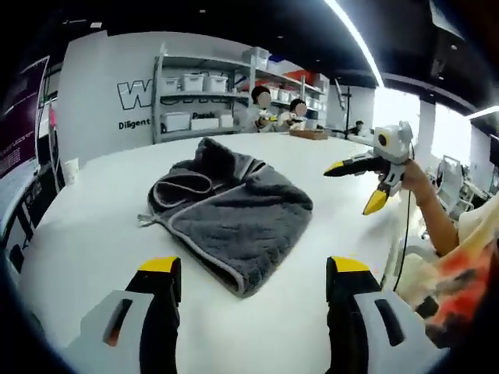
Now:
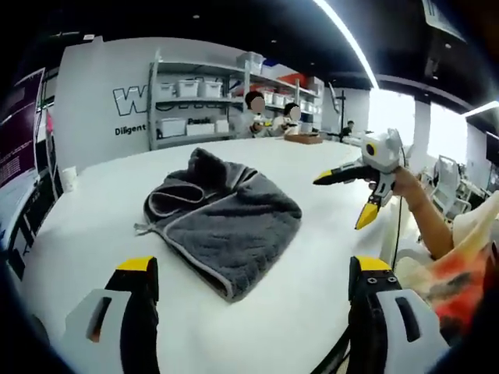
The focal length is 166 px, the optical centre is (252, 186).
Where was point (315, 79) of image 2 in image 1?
[321, 76]
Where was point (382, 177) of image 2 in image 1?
[392, 168]
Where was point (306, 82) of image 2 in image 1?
[312, 79]
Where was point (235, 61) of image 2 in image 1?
[240, 56]
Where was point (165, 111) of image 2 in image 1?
[170, 105]
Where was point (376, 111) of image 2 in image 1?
[382, 110]
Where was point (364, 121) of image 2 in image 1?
[369, 120]
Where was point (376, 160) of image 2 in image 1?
[387, 151]
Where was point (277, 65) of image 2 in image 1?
[283, 61]
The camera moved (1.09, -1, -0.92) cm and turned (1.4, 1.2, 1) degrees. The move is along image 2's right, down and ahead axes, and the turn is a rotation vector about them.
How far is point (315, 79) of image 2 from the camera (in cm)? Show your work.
Match in image 1: (321, 76)
Lens distortion: too large to triangulate
Depth by eye ≈ 402.7 cm
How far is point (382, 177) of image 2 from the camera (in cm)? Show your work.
Match in image 1: (392, 168)
Lens distortion: too large to triangulate
Depth by eye ≈ 23.5 cm
